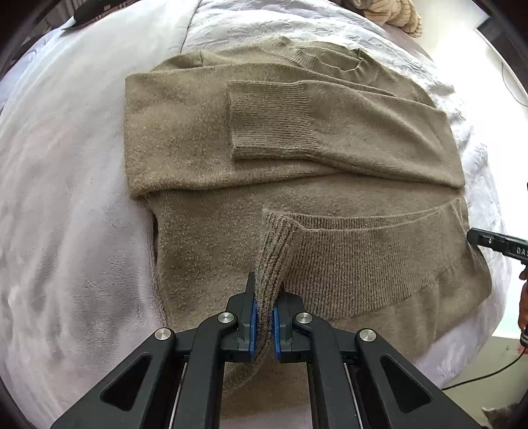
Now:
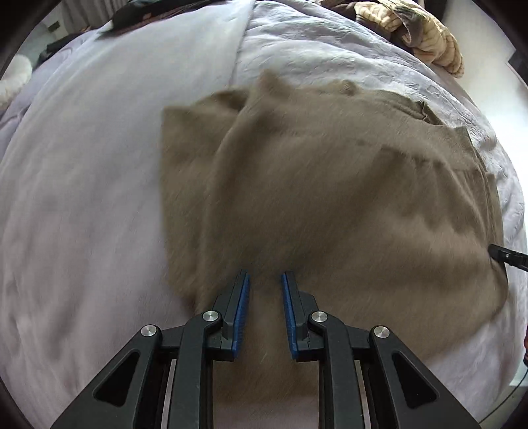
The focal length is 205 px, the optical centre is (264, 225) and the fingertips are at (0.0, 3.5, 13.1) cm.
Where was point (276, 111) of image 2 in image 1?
[216, 66]
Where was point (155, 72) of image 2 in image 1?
[118, 53]
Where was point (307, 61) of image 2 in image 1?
[247, 26]
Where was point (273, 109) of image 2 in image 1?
[215, 64]
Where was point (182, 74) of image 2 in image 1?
[141, 50]
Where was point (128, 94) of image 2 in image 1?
[96, 74]
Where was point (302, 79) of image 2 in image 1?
[242, 40]
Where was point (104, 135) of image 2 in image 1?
[78, 108]
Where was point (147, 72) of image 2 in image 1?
[112, 54]
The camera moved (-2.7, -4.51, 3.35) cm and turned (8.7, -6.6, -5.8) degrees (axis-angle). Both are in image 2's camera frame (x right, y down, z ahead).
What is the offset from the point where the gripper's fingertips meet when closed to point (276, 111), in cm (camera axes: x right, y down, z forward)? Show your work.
Match in image 1: (216, 66)
Lens distortion: too large to triangulate
Estimated depth ~ 13.6 cm
Right of the camera ~ 0.9 cm
Down from the camera ~ -8.5 cm
From the fingertips = (right, down, depth) - fingertips = (0.9, -8.5, 13.6) - (0.0, 3.5, 13.1) = (0.9, -12.0, 0.5) cm
Between the fingers? no
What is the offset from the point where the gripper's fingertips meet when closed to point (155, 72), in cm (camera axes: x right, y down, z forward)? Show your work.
Match in image 1: (118, 53)
Lens distortion: too large to triangulate
Estimated depth ~ 16.9 cm
Right of the camera ~ -13.2 cm
Down from the camera ~ -18.5 cm
From the fingertips = (right, down, depth) - fingertips = (-13.2, -18.5, 16.9) - (0.0, 3.5, 13.1) = (-13.2, -22.0, 3.8) cm
Between the fingers? no
